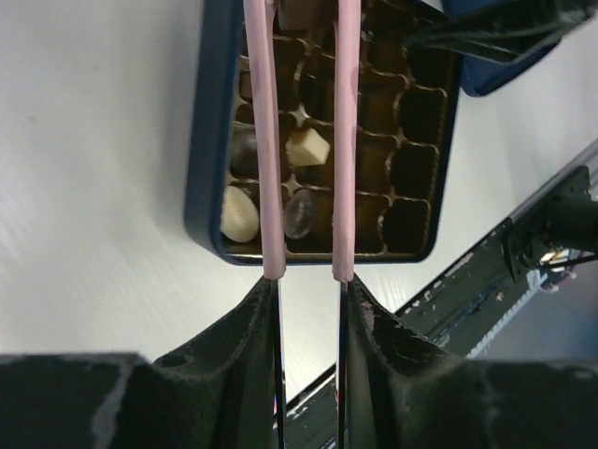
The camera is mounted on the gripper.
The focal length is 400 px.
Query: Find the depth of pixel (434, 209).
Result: 315 millimeters
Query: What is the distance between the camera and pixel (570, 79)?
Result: 492 millimeters
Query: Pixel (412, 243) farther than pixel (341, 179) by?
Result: 199 millimeters
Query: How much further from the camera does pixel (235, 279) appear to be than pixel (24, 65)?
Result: 83 millimeters
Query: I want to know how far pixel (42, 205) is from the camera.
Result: 226 millimeters
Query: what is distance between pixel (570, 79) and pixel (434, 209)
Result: 341 millimeters
